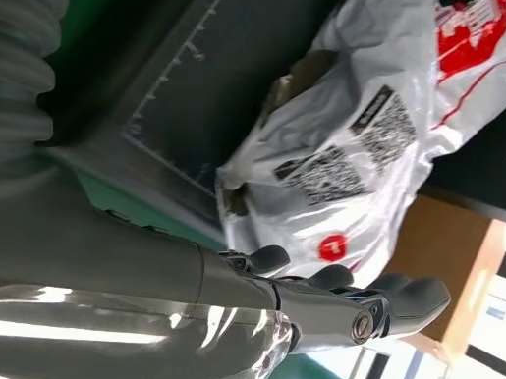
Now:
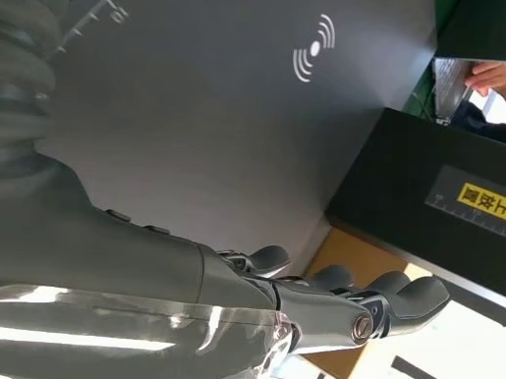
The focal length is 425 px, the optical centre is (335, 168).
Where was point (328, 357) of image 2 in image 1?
hidden
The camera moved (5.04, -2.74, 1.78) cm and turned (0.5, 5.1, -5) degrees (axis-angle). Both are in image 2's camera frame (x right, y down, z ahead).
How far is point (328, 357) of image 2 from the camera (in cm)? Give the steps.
In image 1: hidden, so can't triangulate
Depth ≈ 47.5 cm
